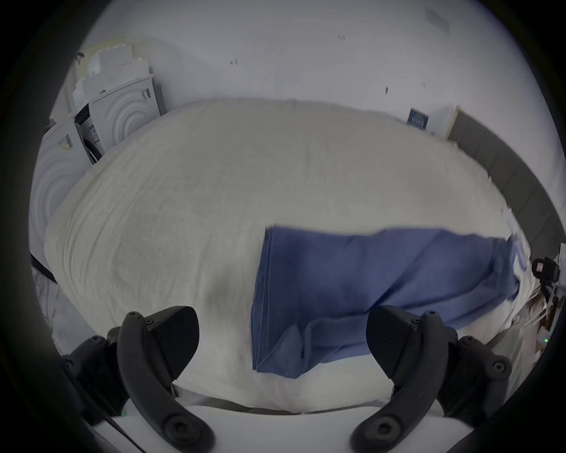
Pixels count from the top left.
Input: Can you tell how far the spot at column 220, row 154 is from the camera? Round it.
Output: 0.32 metres
Input: How far back from the lens is the spot at column 370, row 208? Round it.
Output: 0.24 metres
Input: the depth at the spot at column 358, row 250? Round it.
Output: 0.19 metres
Input: Please tell me the depth of the spot at column 290, row 177 as seen from the camera. Round it.
Output: 0.28 metres
Input: Tell me the distance from the camera to the spot at column 157, row 346. Round it.
Output: 0.04 metres
Input: Find the depth of the spot at column 199, row 309. Round it.
Output: 0.15 metres
Input: Tell me how far into the scene the spot at column 177, row 186 sits, measured from the camera. Round it.
Output: 0.26 metres
